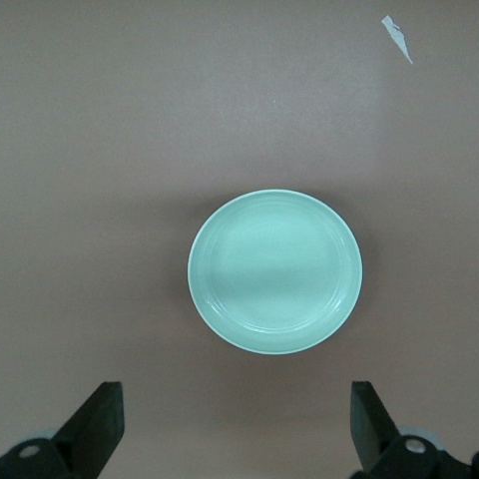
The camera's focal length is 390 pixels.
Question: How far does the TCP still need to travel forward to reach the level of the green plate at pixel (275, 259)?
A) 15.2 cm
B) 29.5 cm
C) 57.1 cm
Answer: B)

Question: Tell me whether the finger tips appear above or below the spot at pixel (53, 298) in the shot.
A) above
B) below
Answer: B)

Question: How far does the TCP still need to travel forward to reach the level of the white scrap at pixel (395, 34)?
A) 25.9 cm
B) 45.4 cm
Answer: A)

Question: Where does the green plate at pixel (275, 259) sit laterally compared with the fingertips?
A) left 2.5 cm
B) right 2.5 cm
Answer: B)

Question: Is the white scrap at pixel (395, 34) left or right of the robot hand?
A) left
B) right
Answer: B)

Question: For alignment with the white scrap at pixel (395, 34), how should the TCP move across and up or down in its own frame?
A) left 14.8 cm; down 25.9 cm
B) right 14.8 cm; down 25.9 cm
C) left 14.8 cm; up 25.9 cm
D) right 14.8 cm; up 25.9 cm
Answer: D)

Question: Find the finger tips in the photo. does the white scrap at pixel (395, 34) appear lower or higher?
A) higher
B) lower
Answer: A)

